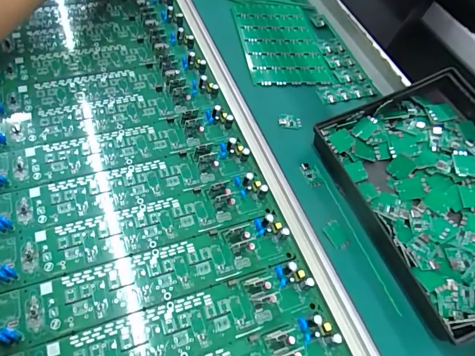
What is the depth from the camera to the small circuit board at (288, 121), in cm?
42.6
